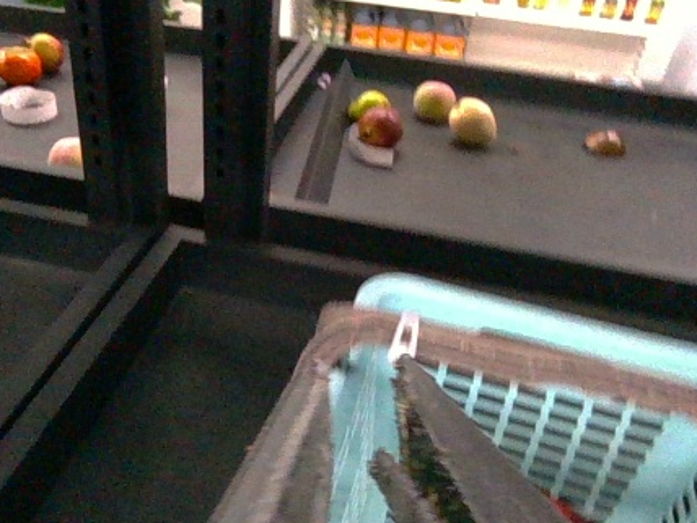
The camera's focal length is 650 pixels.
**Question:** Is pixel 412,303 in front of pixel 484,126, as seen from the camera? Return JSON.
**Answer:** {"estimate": true}

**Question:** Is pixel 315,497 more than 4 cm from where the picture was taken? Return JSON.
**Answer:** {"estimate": true}

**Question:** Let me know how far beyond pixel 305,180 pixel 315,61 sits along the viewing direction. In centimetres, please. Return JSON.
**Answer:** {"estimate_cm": 34.5}

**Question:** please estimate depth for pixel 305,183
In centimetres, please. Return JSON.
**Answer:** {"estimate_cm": 101.9}

